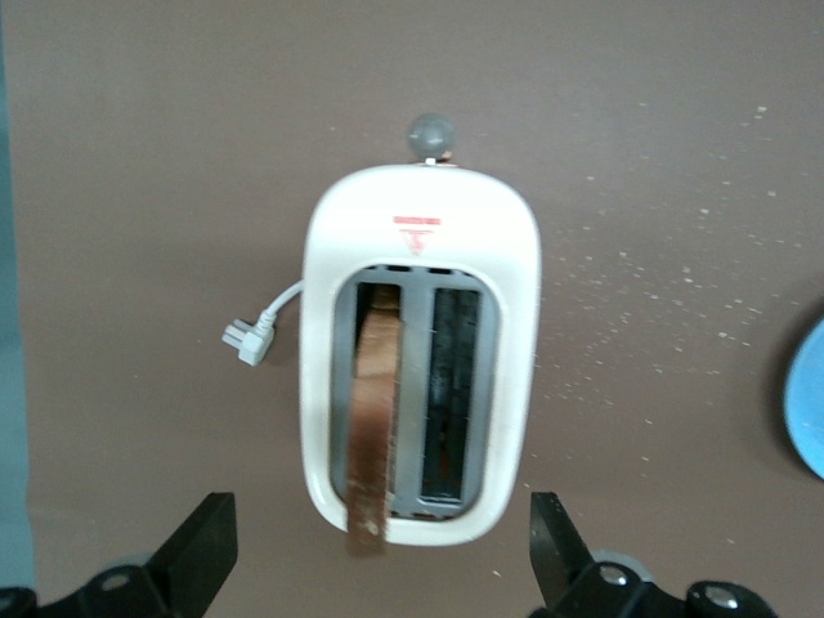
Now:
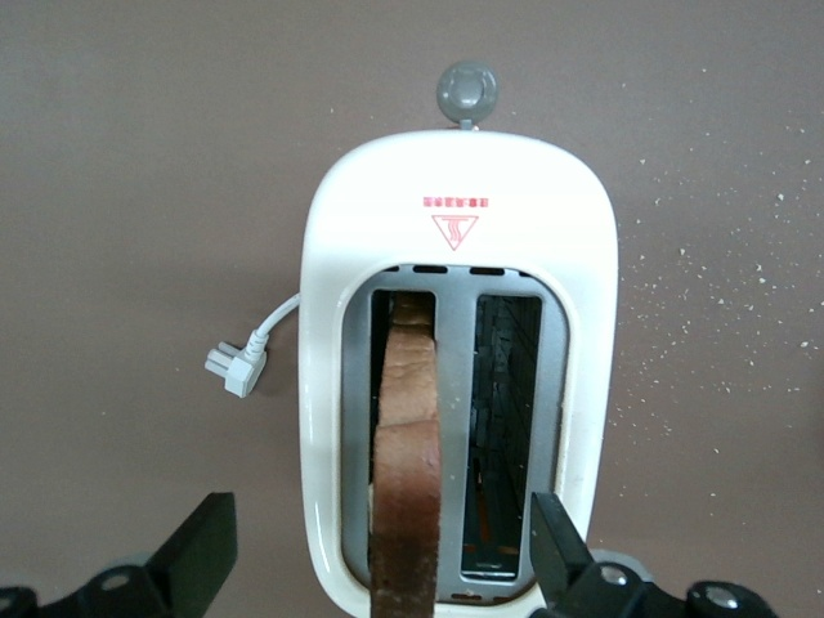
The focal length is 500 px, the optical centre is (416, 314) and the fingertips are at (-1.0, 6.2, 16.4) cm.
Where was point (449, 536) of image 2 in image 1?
[408, 467]
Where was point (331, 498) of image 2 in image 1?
[322, 437]
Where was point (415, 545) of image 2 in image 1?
[373, 451]
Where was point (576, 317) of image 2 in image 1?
[505, 307]
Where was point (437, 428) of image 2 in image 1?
[396, 380]
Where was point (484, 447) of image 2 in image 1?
[449, 409]
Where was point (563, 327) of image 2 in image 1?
[496, 314]
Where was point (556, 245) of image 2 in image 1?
[491, 253]
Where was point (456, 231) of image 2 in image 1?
[417, 241]
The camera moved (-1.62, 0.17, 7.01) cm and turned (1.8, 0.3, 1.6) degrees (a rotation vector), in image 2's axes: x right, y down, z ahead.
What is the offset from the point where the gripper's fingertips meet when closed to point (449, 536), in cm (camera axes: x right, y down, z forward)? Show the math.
Same point in image 1: (408, 467)
Lens distortion: small
Corrected for the turn = (408, 467) rotated by (-1.8, -0.3, -1.6) degrees = (410, 485)
Parallax in y = 485 − 536 = -51 px
Pixels from centre = 485 − 314 = 171 px
Depth = (focal length × move down − pixels from centre × move ahead) / parallax = (500 × 0.17 − 171 × 7.01) / (-51) = (85 − 1198.71) / (-51) = -1113.71 / (-51) = 21.8 cm
Right of the camera = (x − centre x) × depth / focal length = (449 − 416) × 21.8 / 500 = 1.4 cm
Down from the camera = (y − centre y) × depth / focal length = (536 − 314) × 21.8 / 500 = 9.7 cm
Offset = (right, down, depth) − fingertips = (1.4, 9.7, 21.8) − (-1.0, 6.2, 16.4) = (2.4, 3.5, 5.4) cm
Between the fingers? no
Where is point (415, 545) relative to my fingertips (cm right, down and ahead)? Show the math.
Same point in image 1: (373, 451)
Lens distortion: small
Corrected for the turn = (373, 451) rotated by (-1.8, -0.3, -1.6) degrees = (374, 469)
Parallax in y = 469 − 545 = -76 px
Pixels from centre = 469 − 314 = 155 px
Depth = (focal length × move down − pixels from centre × move ahead) / parallax = (500 × 0.17 − 155 × 7.01) / (-76) = (85 − 1086.55) / (-76) = -1001.55 / (-76) = 13.2 cm
Right of the camera = (x − centre x) × depth / focal length = (415 − 416) × 13.2 / 500 = 0.0 cm
Down from the camera = (y − centre y) × depth / focal length = (545 − 314) × 13.2 / 500 = 6.1 cm
Offset = (right, down, depth) − fingertips = (0.0, 6.1, 13.2) − (-1.0, 6.2, 16.4) = (1.0, -0.1, -3.2) cm
Between the fingers? maybe
